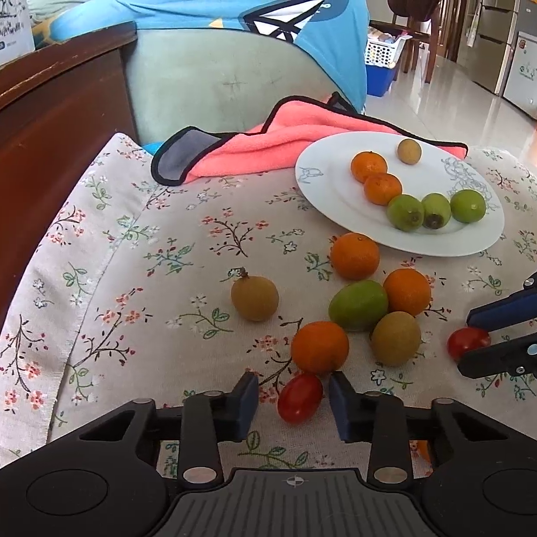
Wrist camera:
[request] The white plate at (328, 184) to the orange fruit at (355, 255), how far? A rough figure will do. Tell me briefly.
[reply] From the white plate at (328, 184) to the orange fruit at (355, 255) it is 11 centimetres.
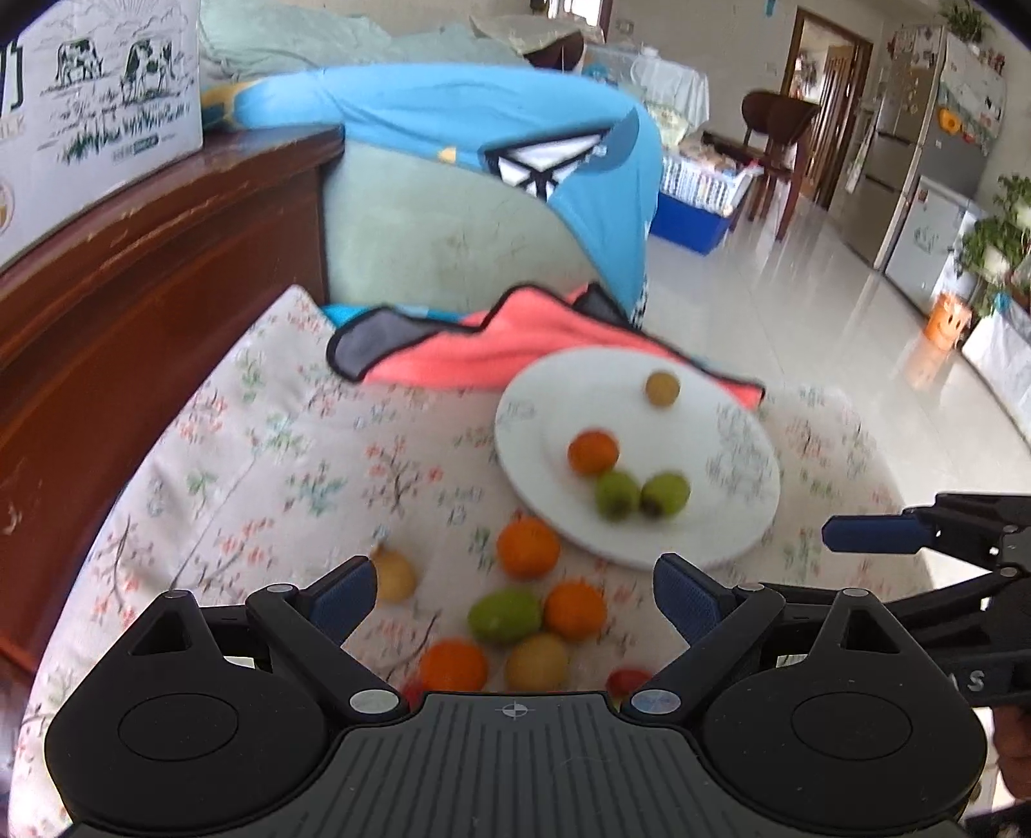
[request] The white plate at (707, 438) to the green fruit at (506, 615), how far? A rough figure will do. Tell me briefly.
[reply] From the white plate at (707, 438) to the green fruit at (506, 615) it is 22 centimetres.
